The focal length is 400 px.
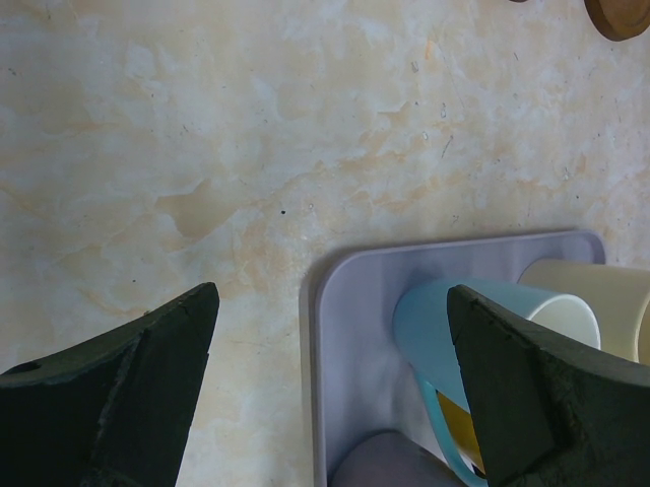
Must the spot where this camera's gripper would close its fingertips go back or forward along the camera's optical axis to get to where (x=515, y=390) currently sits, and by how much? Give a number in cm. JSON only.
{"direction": "back", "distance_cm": 5.5}

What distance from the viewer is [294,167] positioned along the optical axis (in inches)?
9.48

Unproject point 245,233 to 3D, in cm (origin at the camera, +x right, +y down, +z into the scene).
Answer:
(-4.9, -0.6, 23.1)

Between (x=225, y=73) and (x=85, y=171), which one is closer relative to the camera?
(x=85, y=171)

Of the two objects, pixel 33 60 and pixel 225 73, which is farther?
pixel 225 73

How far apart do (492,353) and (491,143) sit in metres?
0.248

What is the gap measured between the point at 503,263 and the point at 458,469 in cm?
16.5

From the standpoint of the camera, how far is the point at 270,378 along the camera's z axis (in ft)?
0.810

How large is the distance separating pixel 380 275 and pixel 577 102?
258 millimetres

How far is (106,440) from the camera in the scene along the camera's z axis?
0.257 ft

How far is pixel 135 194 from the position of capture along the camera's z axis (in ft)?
0.666

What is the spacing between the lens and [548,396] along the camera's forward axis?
3.11 inches

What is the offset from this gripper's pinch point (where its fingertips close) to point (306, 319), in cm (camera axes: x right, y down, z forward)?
(-1.6, 2.9, 10.5)

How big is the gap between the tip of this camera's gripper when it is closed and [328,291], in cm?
10.8

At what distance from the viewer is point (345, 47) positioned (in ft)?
0.817

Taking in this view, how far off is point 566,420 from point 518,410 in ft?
0.066

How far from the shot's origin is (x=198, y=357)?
0.131m

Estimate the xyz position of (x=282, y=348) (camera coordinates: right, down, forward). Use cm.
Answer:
(-3.0, 6.6, 24.9)

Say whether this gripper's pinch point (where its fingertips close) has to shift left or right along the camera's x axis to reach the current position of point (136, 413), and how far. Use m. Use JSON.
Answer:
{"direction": "left", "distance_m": 0.045}

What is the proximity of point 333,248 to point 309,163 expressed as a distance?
5.6 centimetres

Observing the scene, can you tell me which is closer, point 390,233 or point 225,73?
point 225,73

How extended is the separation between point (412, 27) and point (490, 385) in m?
0.248

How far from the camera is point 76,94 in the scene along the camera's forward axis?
0.188 metres

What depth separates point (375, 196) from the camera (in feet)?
0.883

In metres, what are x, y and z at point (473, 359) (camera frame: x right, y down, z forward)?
(0.044, 0.035, 0.121)

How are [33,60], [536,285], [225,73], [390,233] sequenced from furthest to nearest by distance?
[536,285] > [390,233] > [225,73] > [33,60]

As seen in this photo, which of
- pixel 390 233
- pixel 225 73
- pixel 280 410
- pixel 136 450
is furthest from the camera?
pixel 390 233
